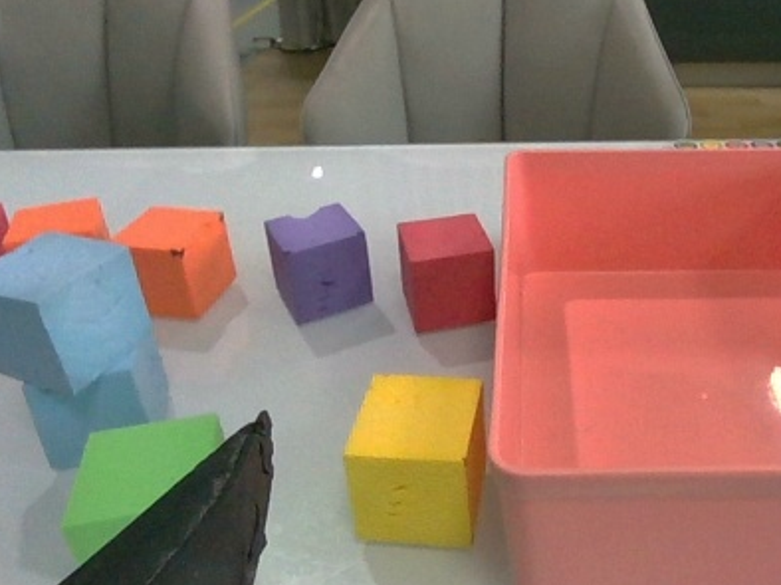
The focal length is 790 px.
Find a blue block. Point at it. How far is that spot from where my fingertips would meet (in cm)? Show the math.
Where the fingertips would meet: pixel (564, 432), depth: about 10.0 cm
Blue block: pixel (58, 314), depth: about 40.5 cm
Ahead = object depth - fingertip depth = 40.5 - 10.0 = 30.5 cm
Right of the fingertips: about -23.7 cm
Down from the fingertips: about 0.8 cm
Straight-line distance = sqrt(ahead^2 + right^2 + down^2) = sqrt(30.5^2 + (-23.7)^2 + 0.8^2) = 38.6 cm
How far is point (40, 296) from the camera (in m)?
0.396
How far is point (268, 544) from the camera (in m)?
0.414
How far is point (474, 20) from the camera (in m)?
1.065
